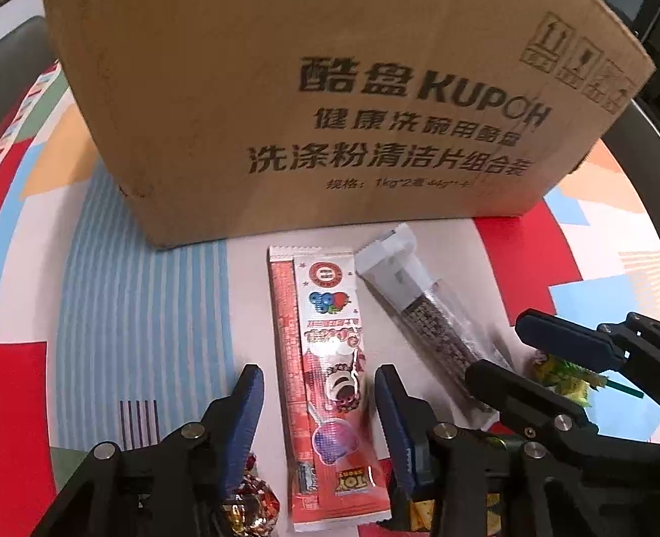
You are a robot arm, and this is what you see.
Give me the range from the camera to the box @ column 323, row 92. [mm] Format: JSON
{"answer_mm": 82}
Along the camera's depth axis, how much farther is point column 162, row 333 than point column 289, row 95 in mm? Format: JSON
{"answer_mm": 43}
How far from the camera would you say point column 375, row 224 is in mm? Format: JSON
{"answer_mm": 165}
